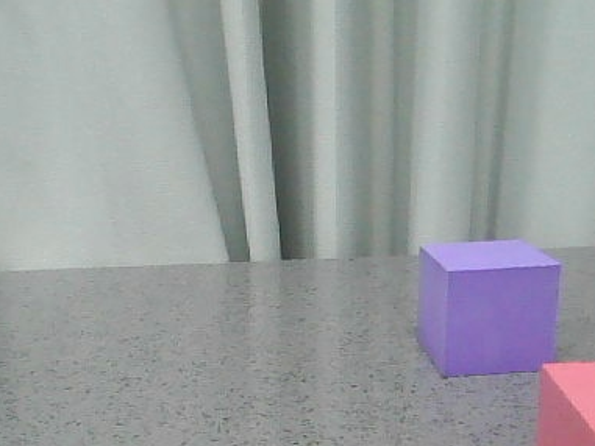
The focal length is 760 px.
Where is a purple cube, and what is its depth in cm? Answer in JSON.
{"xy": [486, 292], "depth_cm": 39.8}
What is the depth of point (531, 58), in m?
0.637
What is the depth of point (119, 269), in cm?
64.6
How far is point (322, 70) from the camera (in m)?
0.612
